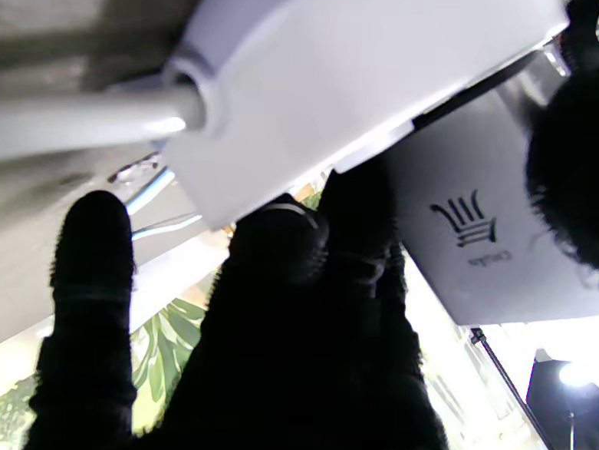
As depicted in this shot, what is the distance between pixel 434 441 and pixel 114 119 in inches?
3.70

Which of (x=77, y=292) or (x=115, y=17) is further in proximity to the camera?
(x=77, y=292)

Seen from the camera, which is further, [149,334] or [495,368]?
[495,368]

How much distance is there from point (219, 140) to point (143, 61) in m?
0.02

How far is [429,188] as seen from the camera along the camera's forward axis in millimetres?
107

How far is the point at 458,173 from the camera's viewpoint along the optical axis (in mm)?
101

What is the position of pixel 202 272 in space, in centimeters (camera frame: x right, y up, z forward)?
(-15.8, -7.7, 66.2)

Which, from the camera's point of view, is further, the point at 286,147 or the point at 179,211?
the point at 179,211

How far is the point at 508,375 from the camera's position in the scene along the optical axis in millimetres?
1208

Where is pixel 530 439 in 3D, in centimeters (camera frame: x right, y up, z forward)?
(57.3, -54.0, 113.8)

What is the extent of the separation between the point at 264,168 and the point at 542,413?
1.38 m

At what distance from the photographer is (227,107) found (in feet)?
0.19

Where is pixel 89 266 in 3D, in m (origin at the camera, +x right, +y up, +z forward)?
(-0.046, -0.009, 0.088)

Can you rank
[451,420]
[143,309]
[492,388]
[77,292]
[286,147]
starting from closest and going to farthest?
[286,147] < [77,292] < [143,309] < [451,420] < [492,388]

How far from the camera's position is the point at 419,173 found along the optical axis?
0.347ft

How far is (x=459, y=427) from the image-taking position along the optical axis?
0.95 m

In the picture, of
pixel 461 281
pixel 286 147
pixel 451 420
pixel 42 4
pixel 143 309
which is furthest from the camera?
pixel 451 420

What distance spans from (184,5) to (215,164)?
0.02 m

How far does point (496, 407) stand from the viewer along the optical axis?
1.09m

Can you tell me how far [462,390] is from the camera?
1026 millimetres

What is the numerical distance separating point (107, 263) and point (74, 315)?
1.4 centimetres

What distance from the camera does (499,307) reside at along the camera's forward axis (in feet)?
0.37

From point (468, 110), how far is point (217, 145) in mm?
58
